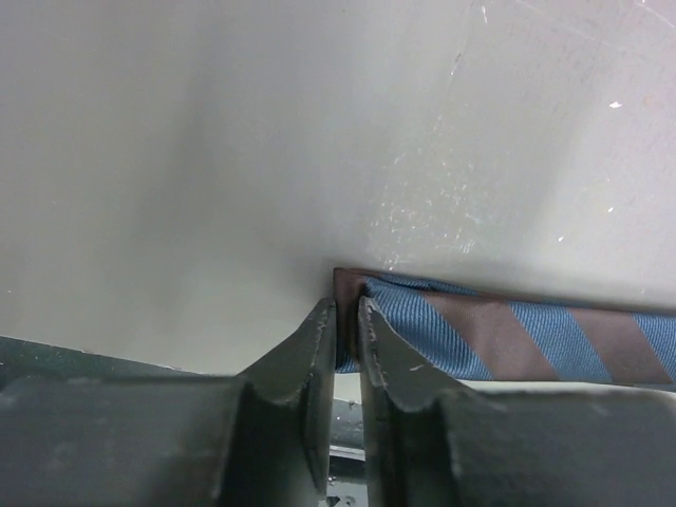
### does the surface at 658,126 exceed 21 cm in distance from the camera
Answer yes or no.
no

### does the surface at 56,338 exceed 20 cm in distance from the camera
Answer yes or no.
no

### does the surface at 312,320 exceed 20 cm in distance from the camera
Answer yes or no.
no

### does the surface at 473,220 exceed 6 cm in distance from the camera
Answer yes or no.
yes

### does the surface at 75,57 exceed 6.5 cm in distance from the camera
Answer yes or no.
yes

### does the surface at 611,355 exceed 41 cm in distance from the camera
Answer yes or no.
no

